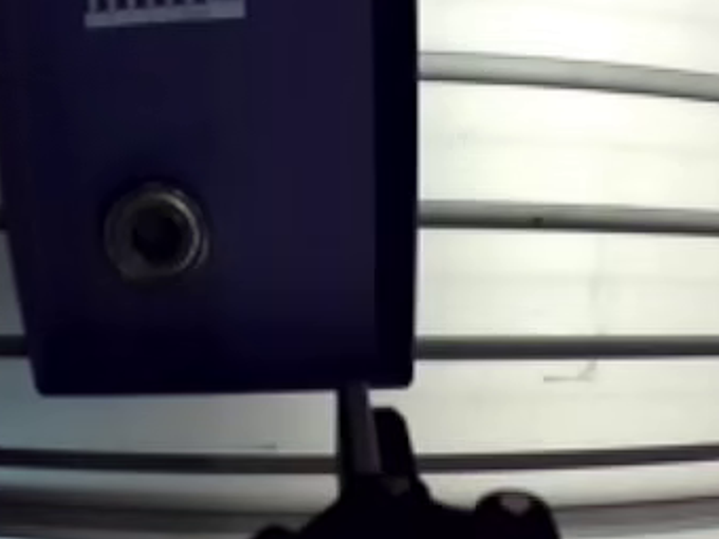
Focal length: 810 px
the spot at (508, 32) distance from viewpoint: 10.0 in
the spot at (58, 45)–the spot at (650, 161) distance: 8.0 in
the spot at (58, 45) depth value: 9.3 in
